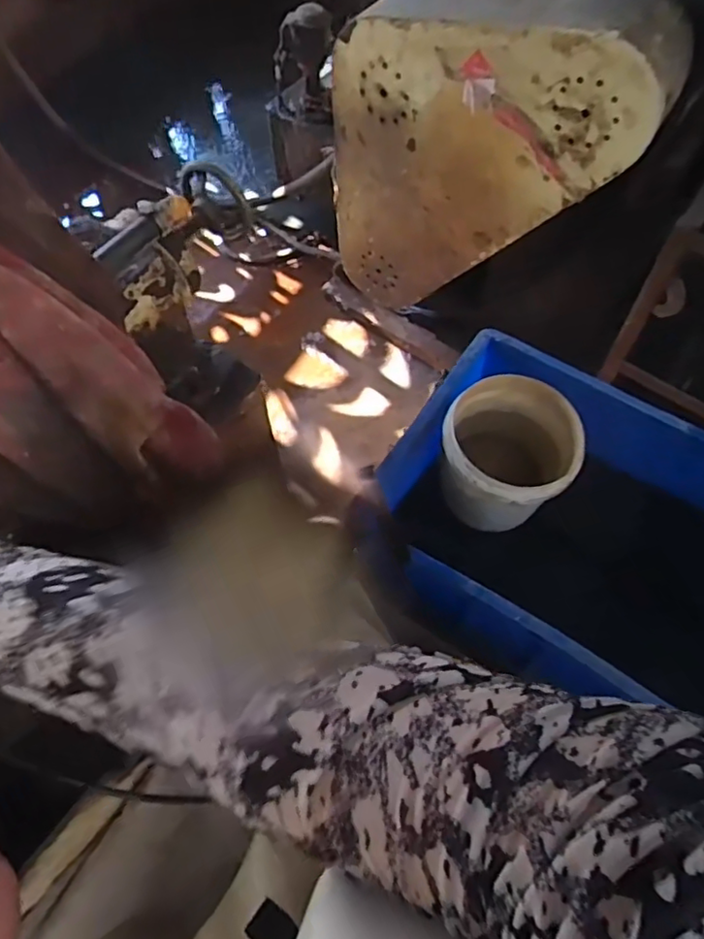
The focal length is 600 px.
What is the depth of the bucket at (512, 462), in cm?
76.2
